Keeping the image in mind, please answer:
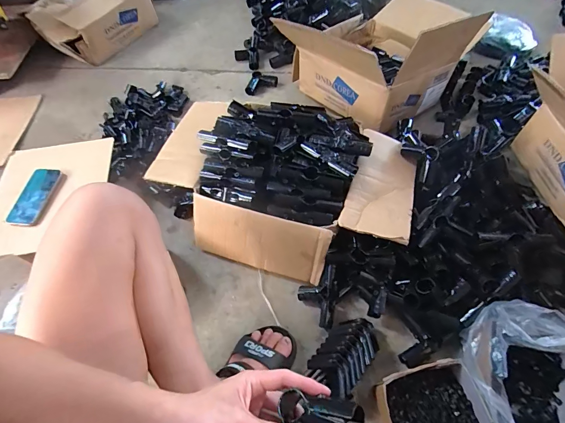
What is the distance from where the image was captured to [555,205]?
749mm

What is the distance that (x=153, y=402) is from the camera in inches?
12.89

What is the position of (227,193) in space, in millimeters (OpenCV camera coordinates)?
(-115, -37, 709)

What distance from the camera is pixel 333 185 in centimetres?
66.2

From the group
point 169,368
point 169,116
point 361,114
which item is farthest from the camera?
point 169,116

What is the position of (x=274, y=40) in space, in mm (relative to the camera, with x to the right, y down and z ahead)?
(-26, -580, 1146)

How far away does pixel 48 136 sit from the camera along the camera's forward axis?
3.360 feet

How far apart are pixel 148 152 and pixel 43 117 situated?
44.7cm

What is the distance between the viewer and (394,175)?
2.403 feet

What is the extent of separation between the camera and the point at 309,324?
27.40 inches

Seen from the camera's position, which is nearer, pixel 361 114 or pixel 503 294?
pixel 503 294

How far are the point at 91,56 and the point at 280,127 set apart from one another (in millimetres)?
865

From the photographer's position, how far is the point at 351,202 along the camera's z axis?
0.68 metres

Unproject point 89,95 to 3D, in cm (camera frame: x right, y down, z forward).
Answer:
(-66.0, -39.9, 115.8)

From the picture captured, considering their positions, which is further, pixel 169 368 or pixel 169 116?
pixel 169 116

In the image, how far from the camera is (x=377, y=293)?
2.165 ft

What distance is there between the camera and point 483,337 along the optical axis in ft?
1.86

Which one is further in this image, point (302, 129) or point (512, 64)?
point (512, 64)

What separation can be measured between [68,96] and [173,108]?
1.521 feet

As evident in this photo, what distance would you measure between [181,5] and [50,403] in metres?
1.58

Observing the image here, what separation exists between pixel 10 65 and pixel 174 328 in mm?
1169

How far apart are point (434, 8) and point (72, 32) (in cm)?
113.8

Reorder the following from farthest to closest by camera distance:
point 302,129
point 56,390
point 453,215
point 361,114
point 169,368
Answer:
point 361,114 > point 302,129 > point 453,215 > point 169,368 > point 56,390
